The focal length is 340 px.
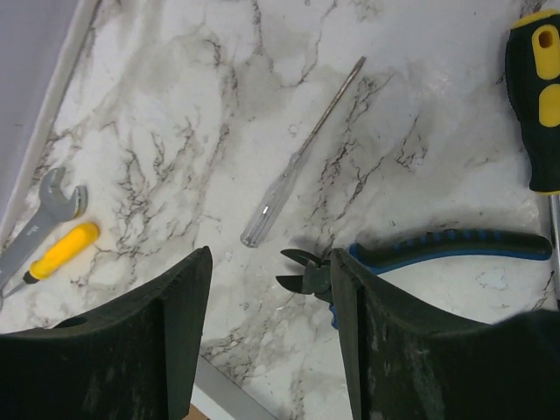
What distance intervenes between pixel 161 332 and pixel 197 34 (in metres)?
0.200

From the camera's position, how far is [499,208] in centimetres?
19.0

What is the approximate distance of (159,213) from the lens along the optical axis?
265 millimetres

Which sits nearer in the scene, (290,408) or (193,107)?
(193,107)

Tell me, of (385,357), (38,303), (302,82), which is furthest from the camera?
(38,303)

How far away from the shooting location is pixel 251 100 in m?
0.221

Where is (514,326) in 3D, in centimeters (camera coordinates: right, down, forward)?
(2.4, 1.2, 3.5)

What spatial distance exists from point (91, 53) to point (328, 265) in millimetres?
231

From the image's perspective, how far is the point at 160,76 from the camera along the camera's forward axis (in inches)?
9.39

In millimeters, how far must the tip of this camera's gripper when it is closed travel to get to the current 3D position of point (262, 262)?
99

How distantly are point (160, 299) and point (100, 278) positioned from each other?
25.0 cm

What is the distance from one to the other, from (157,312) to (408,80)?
0.575 ft

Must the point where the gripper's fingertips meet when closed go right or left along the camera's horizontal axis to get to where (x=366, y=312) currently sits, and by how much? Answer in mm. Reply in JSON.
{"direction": "right", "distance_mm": 27}

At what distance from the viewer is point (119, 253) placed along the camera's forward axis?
28.8 cm

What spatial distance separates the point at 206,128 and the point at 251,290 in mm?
121

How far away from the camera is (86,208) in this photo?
28.8 cm

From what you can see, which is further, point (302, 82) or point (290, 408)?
point (290, 408)

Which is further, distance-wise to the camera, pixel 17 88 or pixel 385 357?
pixel 17 88

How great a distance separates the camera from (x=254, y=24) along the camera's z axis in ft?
0.689

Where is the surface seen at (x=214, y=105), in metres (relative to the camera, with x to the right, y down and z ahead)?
(-0.046, -0.072, 0.230)

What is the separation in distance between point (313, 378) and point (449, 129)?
0.195 metres

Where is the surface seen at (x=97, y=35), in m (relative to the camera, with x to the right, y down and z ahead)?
(-0.135, -0.129, 0.247)

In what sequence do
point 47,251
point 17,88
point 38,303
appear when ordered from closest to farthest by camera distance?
1. point 17,88
2. point 47,251
3. point 38,303

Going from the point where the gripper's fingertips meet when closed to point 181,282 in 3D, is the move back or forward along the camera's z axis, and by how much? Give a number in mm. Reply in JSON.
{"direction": "back", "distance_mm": 41}

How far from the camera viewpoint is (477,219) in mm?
195

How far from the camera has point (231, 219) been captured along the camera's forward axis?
24.6 centimetres

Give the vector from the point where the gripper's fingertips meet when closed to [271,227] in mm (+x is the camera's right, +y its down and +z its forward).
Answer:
(-2, -9, 88)
